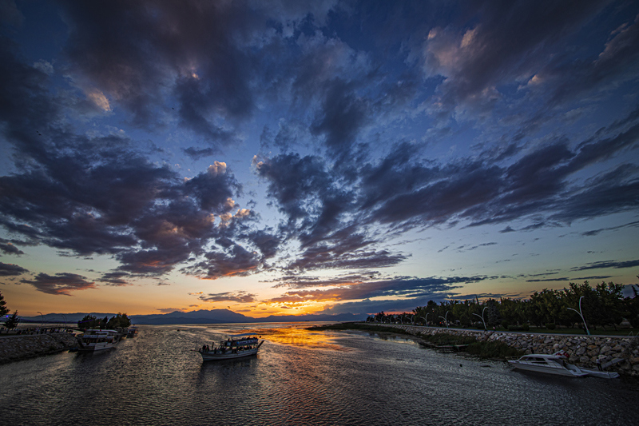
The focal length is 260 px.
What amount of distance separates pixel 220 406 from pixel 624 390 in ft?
152

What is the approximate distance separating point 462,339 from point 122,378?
83977 mm

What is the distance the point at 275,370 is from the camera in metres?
48.7

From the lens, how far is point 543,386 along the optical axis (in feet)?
110

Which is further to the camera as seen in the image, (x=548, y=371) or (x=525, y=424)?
(x=548, y=371)

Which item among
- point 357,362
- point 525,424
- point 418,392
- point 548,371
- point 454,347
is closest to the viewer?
point 525,424

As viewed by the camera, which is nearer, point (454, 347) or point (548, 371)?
point (548, 371)

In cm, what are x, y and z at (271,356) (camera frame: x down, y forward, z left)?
(3700, 6581, 1244)

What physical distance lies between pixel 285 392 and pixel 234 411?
8.41 meters

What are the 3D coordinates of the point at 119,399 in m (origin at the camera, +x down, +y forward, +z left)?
(22.55, 30.98, 24.24)

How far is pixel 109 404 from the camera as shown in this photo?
29000mm

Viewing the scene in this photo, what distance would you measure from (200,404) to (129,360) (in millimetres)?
42803

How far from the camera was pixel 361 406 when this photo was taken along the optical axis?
92.6 feet

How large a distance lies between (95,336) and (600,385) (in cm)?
10707

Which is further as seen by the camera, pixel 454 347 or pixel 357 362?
pixel 454 347

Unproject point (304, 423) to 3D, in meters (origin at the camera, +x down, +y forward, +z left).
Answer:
(19.59, 23.84, 1.38)

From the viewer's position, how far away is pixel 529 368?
135 feet

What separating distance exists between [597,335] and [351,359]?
155ft

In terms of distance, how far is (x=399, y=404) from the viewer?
1124 inches

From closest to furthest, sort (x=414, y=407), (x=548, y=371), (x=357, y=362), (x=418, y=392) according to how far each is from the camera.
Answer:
(x=414, y=407)
(x=418, y=392)
(x=548, y=371)
(x=357, y=362)

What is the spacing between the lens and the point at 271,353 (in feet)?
235

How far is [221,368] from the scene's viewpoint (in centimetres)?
5050

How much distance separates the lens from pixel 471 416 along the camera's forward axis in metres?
25.2
